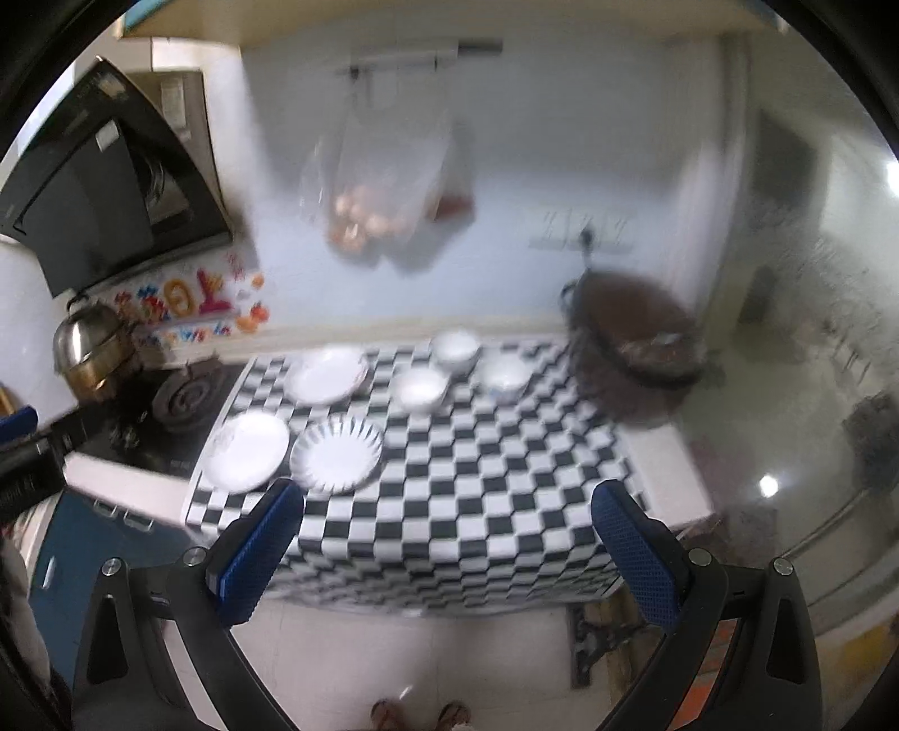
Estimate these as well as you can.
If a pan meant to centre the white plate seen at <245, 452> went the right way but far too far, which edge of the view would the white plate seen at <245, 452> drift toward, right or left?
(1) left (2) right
(2)
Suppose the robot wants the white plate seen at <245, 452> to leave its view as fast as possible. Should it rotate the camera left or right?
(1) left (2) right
(2)
